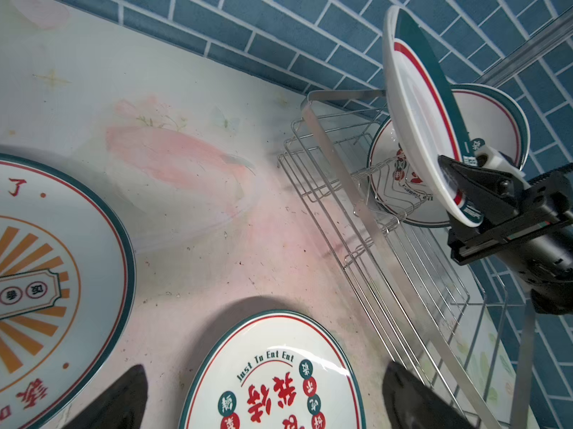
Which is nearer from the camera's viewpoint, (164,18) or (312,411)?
(312,411)

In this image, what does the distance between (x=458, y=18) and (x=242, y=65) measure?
40.7cm

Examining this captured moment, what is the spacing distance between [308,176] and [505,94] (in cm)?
28.3

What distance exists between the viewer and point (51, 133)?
221mm

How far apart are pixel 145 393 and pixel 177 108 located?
0.322m

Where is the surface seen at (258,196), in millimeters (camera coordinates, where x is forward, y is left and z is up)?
(335, 42, 21)

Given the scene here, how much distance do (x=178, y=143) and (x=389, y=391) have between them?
309 mm

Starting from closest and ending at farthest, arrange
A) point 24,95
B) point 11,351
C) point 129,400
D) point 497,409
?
point 129,400 → point 11,351 → point 24,95 → point 497,409

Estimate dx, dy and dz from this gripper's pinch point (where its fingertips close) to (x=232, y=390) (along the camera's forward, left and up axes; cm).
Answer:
(12.4, 4.2, -9.8)

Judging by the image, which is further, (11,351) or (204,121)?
(204,121)

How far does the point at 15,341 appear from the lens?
133 mm

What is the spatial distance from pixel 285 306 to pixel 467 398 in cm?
19.4

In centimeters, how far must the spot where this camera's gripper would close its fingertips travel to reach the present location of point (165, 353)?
16.0

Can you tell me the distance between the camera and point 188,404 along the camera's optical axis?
175 millimetres

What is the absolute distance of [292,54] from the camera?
1.535 feet

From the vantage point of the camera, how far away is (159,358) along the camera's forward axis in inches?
7.67

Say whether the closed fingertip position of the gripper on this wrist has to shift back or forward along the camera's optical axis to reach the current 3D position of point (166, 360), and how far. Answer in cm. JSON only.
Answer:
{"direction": "forward", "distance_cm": 10.8}

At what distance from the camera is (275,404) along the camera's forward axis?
0.754 ft

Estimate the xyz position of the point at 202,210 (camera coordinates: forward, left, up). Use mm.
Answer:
(278, 101, 3)

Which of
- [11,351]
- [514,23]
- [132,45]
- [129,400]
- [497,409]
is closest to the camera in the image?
[129,400]

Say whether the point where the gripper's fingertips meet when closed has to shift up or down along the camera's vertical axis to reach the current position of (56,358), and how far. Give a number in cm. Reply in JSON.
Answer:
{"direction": "down", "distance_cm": 3.0}

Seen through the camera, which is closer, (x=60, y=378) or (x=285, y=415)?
(x=60, y=378)

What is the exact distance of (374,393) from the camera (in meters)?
0.307

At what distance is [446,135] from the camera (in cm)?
30.6

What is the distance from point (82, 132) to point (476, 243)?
41.0 centimetres

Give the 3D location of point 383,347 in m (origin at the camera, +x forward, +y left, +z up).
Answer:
(0.350, -0.139, -0.182)

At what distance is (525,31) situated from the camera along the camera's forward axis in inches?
23.11
